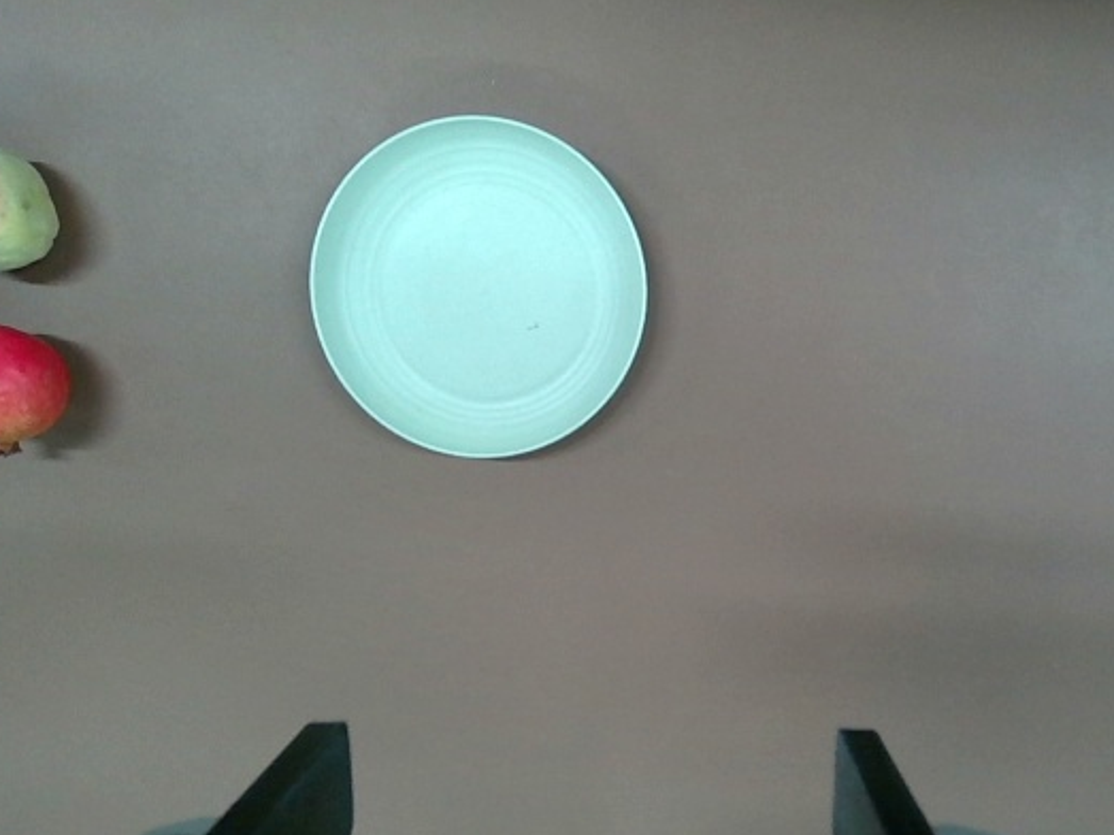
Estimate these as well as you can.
Operator: Give your best guess for how wide the round pale green matte plate is.
A) 326mm
B) 225mm
C) 472mm
D) 683mm
Robot: B) 225mm
Operator: What's the range from the camera to the round pale green matte plate?
A) 565mm
B) 390mm
C) 820mm
Robot: A) 565mm
Operator: Looking at this photo, what's the depth of the round red pomegranate?
A) 325mm
B) 200mm
C) 529mm
Robot: C) 529mm
Operator: what is distance between the round red pomegranate at (18, 373) and the round pale green matte plate at (476, 277)
A) 140mm
B) 646mm
C) 1390mm
D) 300mm
Robot: D) 300mm
